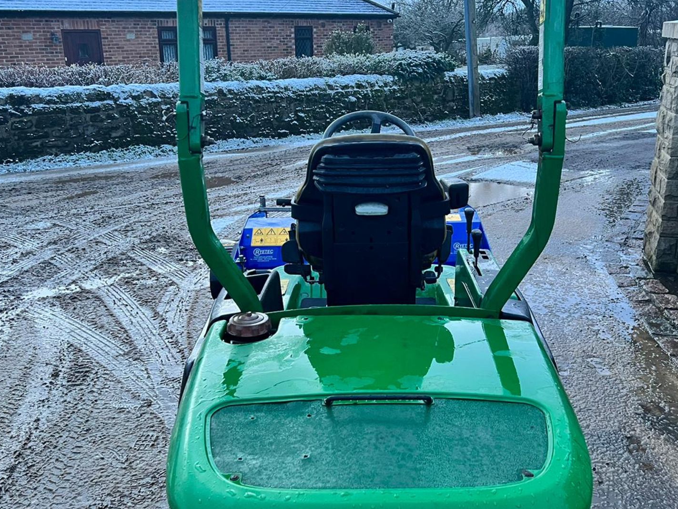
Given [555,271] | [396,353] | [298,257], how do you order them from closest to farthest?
[396,353] → [298,257] → [555,271]

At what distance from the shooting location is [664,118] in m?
5.70

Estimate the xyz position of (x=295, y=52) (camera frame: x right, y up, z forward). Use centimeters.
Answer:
(-141, 659, 2215)

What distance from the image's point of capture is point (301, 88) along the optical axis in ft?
45.7

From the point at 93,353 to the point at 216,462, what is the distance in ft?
11.2

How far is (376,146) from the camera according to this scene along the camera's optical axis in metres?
2.53

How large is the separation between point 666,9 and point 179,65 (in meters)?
26.3

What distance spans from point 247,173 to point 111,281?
4.64 m

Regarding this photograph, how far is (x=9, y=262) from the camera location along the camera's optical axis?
668 cm

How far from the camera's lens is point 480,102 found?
16867 mm

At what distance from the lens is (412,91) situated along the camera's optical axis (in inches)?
614

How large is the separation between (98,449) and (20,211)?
5.78 m

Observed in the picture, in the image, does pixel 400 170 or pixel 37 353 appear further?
pixel 37 353

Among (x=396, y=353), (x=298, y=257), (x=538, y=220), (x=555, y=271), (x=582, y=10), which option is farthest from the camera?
(x=582, y=10)

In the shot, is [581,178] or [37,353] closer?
[37,353]

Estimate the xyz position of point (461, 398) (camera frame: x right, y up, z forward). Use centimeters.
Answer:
(31, -37, 175)

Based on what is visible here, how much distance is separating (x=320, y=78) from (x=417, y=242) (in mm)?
12589

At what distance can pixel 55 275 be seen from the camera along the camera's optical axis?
6.29 m

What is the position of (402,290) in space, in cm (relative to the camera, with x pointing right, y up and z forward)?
(25, -14, 269)

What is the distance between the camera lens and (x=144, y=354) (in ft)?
15.5

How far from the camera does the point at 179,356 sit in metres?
4.67

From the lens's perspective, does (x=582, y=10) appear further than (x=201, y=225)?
Yes

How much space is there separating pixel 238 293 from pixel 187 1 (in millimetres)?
988
